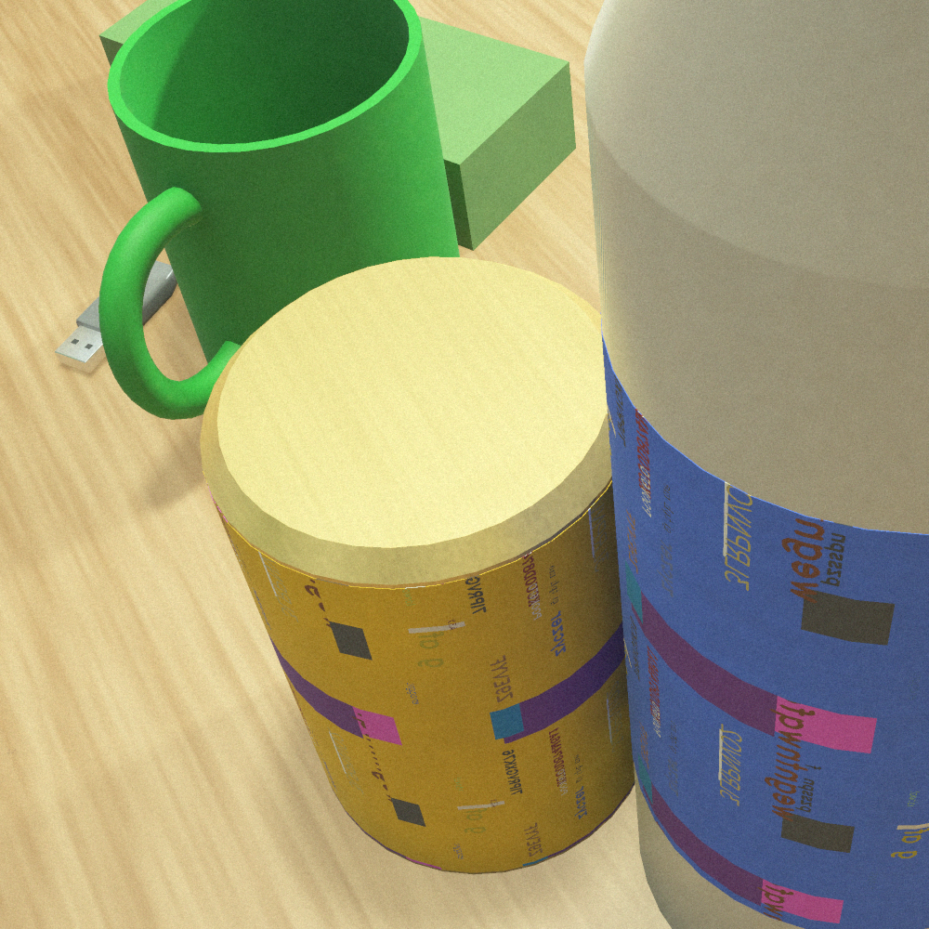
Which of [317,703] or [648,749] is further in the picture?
[317,703]

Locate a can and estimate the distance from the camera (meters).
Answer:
(437, 552), 0.213 meters

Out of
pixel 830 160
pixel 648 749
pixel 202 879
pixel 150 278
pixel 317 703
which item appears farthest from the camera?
pixel 150 278

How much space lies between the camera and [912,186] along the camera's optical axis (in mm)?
124

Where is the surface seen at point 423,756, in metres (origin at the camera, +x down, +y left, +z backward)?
(0.053, 0.007, -0.254)

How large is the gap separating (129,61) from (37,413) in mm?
107

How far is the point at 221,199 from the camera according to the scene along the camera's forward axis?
0.329 m

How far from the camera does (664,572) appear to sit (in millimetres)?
188

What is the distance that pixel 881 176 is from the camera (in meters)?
0.125

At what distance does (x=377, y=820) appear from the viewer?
0.935ft

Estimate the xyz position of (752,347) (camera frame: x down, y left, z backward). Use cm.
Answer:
(-1.2, -2.9, -14.3)

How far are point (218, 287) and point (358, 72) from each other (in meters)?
0.076

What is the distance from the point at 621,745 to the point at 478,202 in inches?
7.56

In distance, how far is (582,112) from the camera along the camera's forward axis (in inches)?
18.16

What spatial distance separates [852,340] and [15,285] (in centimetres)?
35.5

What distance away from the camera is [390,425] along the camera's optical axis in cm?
23.0

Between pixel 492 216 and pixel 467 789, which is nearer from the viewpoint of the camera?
pixel 467 789

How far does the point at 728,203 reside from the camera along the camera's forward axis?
13.4 centimetres
